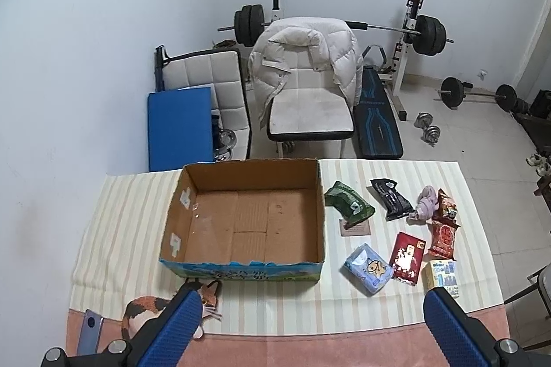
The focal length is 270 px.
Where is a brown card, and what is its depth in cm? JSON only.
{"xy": [356, 229], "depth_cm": 63.5}
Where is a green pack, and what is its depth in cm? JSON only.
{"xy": [349, 204], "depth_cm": 64.8}
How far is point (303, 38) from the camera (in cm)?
116.5
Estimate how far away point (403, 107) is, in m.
1.977
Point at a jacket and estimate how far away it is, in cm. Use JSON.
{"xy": [341, 64], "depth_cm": 124.9}
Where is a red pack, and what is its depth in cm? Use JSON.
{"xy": [407, 257], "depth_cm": 59.4}
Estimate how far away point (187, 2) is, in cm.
103.1
